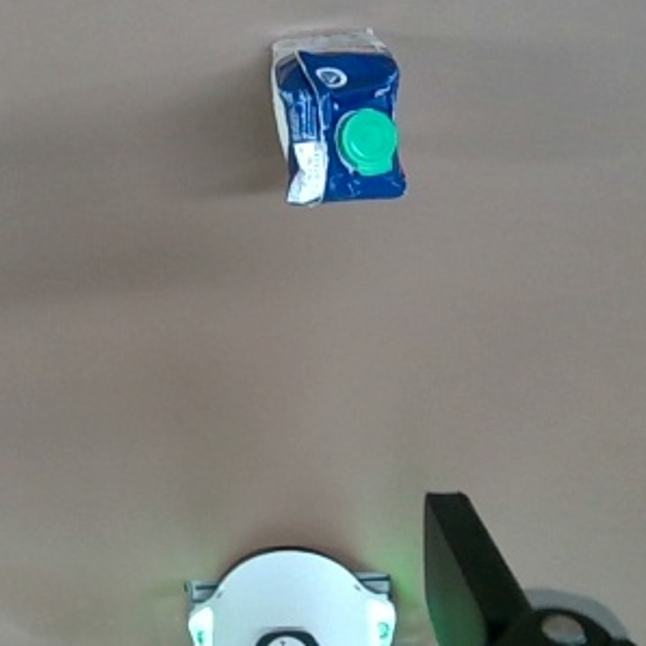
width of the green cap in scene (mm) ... 30
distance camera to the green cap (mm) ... 440
